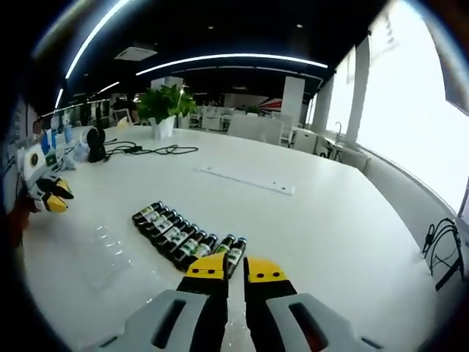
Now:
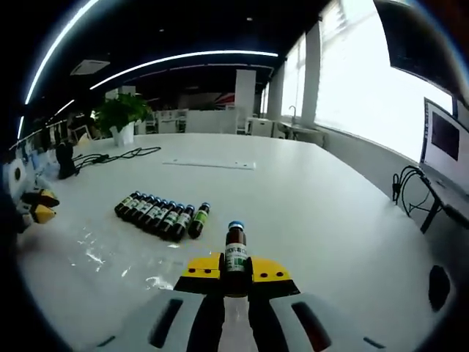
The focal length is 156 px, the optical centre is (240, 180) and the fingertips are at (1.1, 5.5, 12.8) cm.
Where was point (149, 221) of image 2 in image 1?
[165, 243]
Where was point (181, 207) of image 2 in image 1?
[203, 235]
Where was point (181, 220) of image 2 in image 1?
[199, 252]
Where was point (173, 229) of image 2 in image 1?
[187, 261]
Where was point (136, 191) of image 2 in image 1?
[159, 201]
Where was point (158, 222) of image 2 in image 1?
[174, 248]
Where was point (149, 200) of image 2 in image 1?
[170, 216]
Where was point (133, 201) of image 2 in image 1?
[152, 213]
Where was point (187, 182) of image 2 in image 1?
[217, 200]
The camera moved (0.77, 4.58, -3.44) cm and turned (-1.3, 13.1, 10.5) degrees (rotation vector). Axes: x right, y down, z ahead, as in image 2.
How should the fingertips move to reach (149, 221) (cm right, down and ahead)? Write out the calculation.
Same point in image 1: (165, 243)
Lens distortion: too large to triangulate
Depth by eye ~ 19.9 cm
Right of the camera ~ -13.6 cm
Down from the camera ~ 6.0 cm
Offset = (right, down, depth) - fingertips = (-13.6, 6.0, 19.9) - (1.1, 5.5, 12.8) = (-14.7, 0.5, 7.1) cm
If I closed now, would that point be between the fingertips? no
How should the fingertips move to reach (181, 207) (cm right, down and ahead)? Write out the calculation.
Same point in image 1: (203, 235)
Lens distortion: small
Without the rotation = (203, 235) rotated by (1.3, -13.1, -10.5) degrees = (175, 245)
Shift in y = 245 - 207 = 38 px
Pixels from centre = 245 - 180 = 65 px
Depth = (focal length * move down - pixels from centre * move ahead) / shift = (156 * 4.58 - 65 * (-3.44)) / 38 = (714.48 - (-223.6)) / 38 = 938.08 / 38 = 24.7 cm
Right of the camera ~ -10.0 cm
Down from the camera ~ 4.6 cm
Offset = (right, down, depth) - fingertips = (-10.0, 4.6, 24.7) - (1.1, 5.5, 12.8) = (-11.1, -0.9, 11.9) cm
If I closed now, would that point be between the fingertips? no
